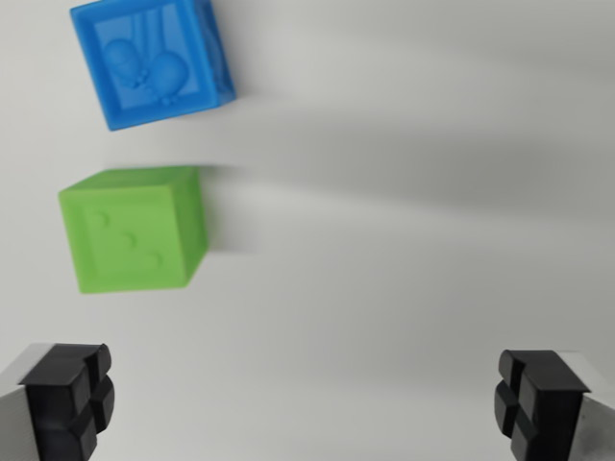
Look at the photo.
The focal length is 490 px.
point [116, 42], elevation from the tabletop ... 47 mm
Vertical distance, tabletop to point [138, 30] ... 47 mm
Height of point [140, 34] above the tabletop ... 47 mm
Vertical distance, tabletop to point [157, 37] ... 47 mm
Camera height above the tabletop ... 278 mm
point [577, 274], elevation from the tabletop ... 0 mm
